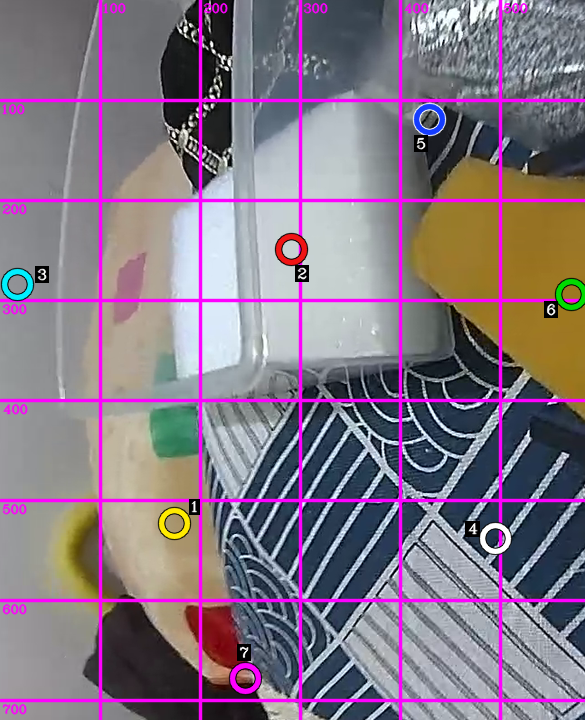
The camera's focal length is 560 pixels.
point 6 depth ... 3.7 inches
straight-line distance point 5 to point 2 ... 3.3 inches
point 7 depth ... 19.8 inches
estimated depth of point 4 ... 5.6 inches
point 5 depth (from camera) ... 6.5 inches
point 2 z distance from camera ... 4.7 inches
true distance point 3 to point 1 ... 48.4 inches
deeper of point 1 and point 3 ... point 3
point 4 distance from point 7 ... 18.4 inches
